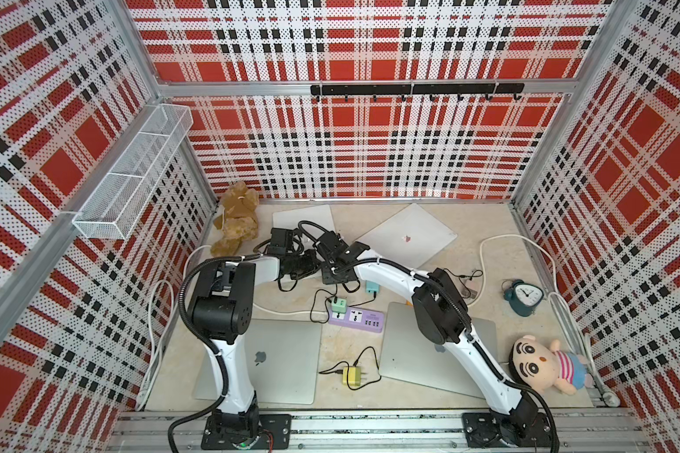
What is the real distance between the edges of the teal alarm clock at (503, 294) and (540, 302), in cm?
9.8
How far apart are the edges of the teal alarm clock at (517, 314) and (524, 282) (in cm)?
10.0
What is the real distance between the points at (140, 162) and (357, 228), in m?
0.669
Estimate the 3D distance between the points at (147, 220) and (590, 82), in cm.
127.6
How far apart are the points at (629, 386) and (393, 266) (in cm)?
67.3
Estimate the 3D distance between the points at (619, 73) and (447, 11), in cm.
45.8
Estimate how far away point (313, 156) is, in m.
1.139
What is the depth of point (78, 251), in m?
0.668
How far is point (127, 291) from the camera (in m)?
0.810
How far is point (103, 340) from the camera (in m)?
0.732
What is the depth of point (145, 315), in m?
0.874
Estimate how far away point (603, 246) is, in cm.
86.1
